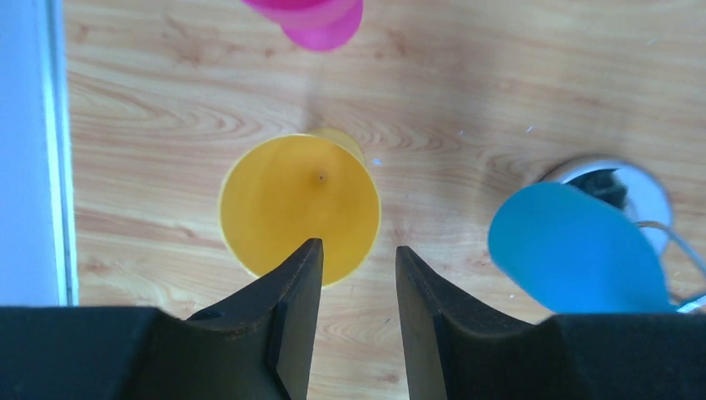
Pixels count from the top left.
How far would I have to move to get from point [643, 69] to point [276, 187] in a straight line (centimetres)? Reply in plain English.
From point [643, 69] to point [276, 187] it is 34.7 centimetres.
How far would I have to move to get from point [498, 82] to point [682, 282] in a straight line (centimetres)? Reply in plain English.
From point [498, 82] to point [682, 282] it is 29.8 centimetres.
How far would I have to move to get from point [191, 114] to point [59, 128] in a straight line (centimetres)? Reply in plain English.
From point [191, 114] to point [59, 128] it is 14.7 centimetres.
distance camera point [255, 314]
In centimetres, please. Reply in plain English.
The distance from the camera to point [255, 314] is 7.3 centimetres.
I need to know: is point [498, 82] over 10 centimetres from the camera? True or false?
true
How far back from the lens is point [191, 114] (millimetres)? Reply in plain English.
The z-distance from the camera to point [191, 114] is 326 millimetres.
